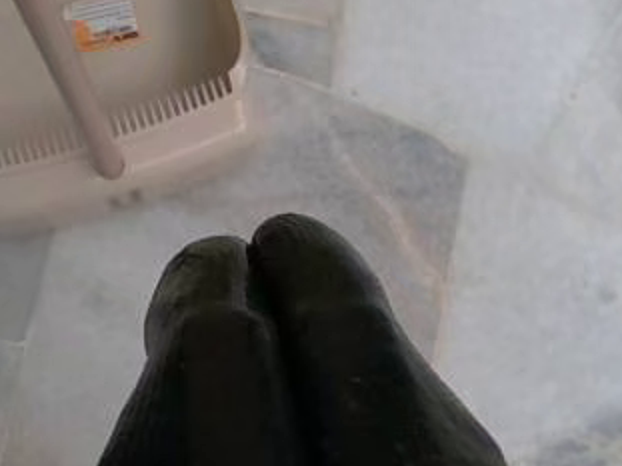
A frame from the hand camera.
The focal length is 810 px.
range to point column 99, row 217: 63.9cm
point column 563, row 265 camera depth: 69.4cm
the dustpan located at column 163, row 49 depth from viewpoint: 67.2cm
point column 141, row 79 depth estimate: 66.5cm
